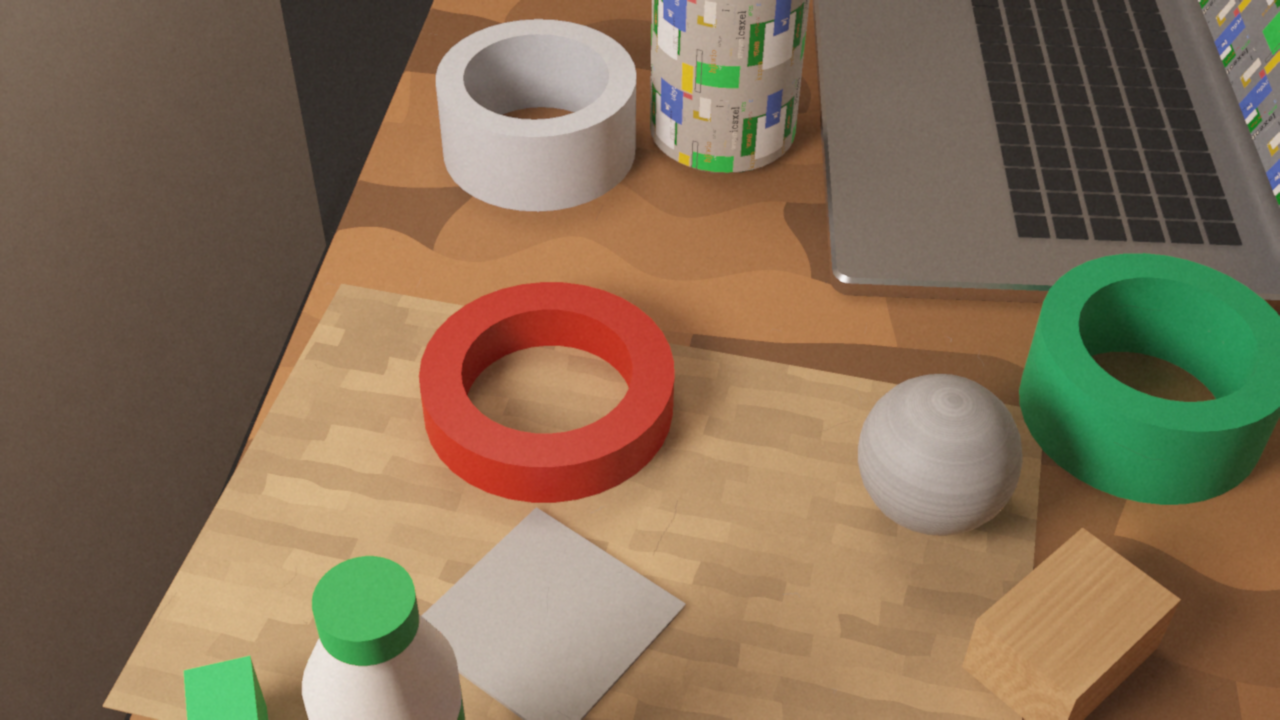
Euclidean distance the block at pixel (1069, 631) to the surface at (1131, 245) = 10.1 inches
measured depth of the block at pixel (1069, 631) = 21.8 inches
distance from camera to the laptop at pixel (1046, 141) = 31.2 inches
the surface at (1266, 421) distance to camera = 24.2 inches
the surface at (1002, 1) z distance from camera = 35.0 inches
